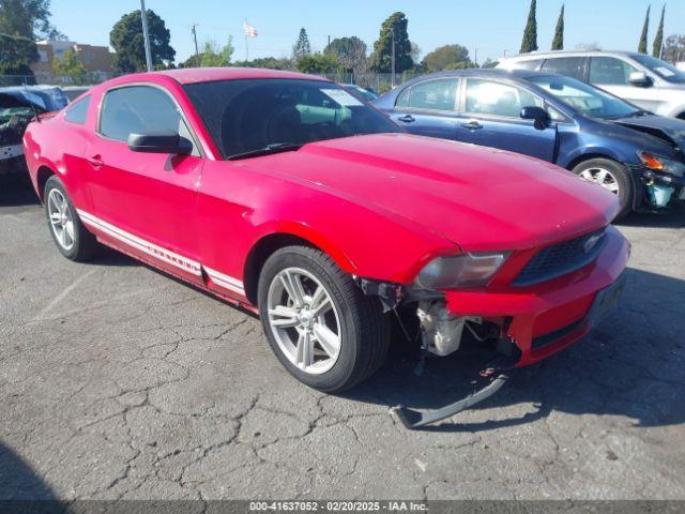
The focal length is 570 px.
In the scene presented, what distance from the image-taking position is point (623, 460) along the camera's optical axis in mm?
2338

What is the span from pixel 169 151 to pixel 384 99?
4.62 metres

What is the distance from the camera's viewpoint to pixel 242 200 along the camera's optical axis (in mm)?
2963

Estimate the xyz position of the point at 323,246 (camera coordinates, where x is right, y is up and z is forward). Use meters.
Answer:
(-0.08, 0.05, 2.56)

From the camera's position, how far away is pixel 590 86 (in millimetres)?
6832

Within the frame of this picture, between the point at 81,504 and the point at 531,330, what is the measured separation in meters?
1.94

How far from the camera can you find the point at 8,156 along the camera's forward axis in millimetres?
7281

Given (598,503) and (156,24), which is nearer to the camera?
(598,503)

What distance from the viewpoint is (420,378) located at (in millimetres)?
2977

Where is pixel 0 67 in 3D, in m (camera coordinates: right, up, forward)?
(-22.19, 12.26, 36.72)

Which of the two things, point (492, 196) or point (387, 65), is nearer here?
point (492, 196)

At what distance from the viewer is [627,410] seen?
2.67m

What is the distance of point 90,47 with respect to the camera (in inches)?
3071

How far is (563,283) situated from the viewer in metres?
2.54

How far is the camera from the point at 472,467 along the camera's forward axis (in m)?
2.33

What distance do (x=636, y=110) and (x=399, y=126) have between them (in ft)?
13.1

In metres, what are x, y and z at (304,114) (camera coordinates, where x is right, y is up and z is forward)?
(-0.25, 0.95, 3.75)

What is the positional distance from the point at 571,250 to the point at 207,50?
44923 mm

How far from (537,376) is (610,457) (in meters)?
0.66

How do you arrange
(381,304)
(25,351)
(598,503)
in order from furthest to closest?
(25,351) → (381,304) → (598,503)

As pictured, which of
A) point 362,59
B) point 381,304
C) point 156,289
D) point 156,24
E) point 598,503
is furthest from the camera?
point 156,24

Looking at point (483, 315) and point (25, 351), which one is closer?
point (483, 315)

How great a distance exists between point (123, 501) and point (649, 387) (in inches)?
98.6
